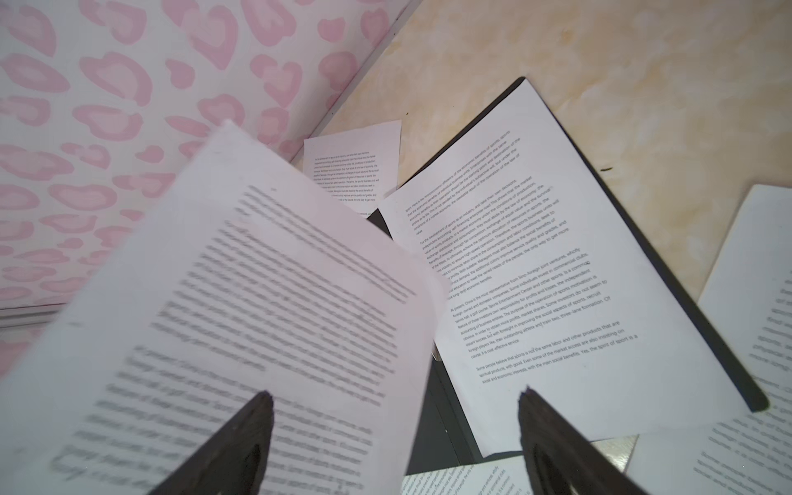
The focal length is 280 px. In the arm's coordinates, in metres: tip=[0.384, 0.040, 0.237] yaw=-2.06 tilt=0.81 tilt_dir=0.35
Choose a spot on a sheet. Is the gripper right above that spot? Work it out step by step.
Sheet: at (257, 291)
Spot straight below the gripper: (531, 309)
Gap right in the image ≈ -0.095 m
Gap up in the image ≈ 0.031 m
Image right, in the arm's axes = (cos(yaw), sin(yaw)) = (cos(-2.06), sin(-2.06)) = (-0.470, -0.883)
Image up, in the arm's axes = (-sin(yaw), cos(yaw)) = (0.883, -0.470)
Move = gap right * image right + gap up * image up = -0.095 * (-0.470, -0.883) + 0.031 * (0.883, -0.470) = (0.072, 0.069) m
New position = tip + move = (0.384, 0.040) + (0.072, 0.069) = (0.456, 0.109) m
Distance to move = sqrt(0.072^2 + 0.069^2) = 0.100 m
Lined up (within 0.02 m)? 0.100 >= 0.02, so no
